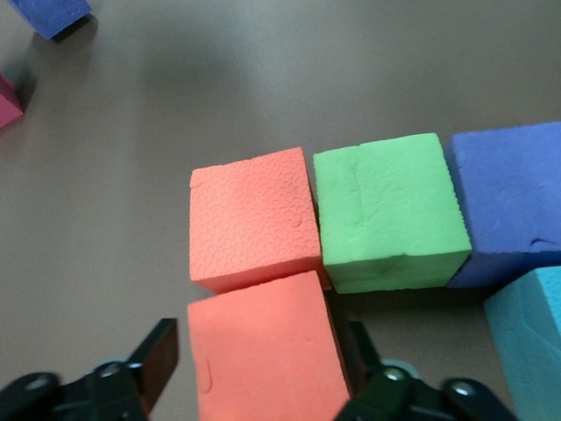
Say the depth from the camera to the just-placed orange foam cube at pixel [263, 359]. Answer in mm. About 132 mm
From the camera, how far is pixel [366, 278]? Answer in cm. About 16.7 cm
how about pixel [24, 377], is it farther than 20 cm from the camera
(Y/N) N
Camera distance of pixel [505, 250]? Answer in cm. About 13.5 cm
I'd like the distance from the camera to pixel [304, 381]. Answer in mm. About 125 mm
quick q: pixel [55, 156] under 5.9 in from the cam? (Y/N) N
